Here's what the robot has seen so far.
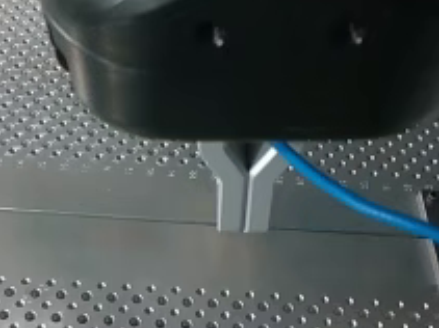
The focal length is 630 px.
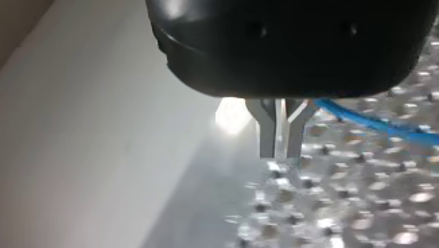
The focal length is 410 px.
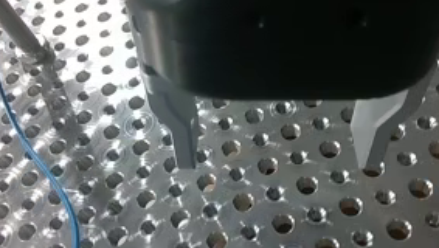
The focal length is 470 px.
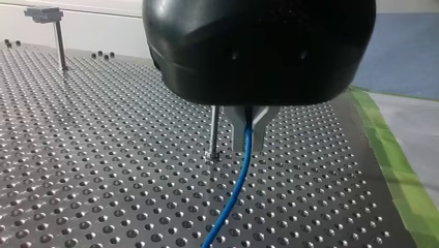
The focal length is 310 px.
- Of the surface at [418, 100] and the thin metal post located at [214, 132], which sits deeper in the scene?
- Depth comparison of the surface at [418, 100] and the thin metal post located at [214, 132]: the farther is the surface at [418, 100].
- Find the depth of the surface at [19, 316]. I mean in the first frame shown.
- The distance between the lens and the surface at [19, 316] is 472 millimetres.
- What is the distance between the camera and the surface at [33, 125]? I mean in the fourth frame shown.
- The distance from the camera to the surface at [33, 125] is 401 millimetres.
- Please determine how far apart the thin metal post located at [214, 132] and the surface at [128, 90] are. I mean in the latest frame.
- Measured point to point, the thin metal post located at [214, 132] and the surface at [128, 90] are 254 millimetres apart.
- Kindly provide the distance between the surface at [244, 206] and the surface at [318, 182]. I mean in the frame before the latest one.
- The direct distance between the surface at [244, 206] and the surface at [318, 182] works out to 34 millimetres.
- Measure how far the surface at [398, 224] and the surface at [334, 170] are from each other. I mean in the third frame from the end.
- The real-world distance between the surface at [398, 224] and the surface at [334, 170] is approximately 41 millimetres.
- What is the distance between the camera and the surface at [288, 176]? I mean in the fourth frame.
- Seen from the camera, the surface at [288, 176] lies at a depth of 345 millimetres.
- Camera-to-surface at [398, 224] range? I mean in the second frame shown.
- The surface at [398, 224] lies at roughly 175 millimetres from the camera.
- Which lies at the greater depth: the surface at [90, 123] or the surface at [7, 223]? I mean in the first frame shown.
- In terms of distance to the camera, between the surface at [90, 123] and the surface at [7, 223] the larger belongs to the surface at [90, 123].
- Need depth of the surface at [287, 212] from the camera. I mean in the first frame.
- The distance from the camera to the surface at [287, 212] comes out to 563 millimetres.
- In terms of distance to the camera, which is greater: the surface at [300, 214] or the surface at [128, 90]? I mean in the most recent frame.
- Between the surface at [300, 214] and the surface at [128, 90], the one lying at greater depth is the surface at [128, 90].
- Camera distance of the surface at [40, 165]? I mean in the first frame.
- Seen from the camera, the surface at [40, 165] lies at a depth of 575 millimetres.
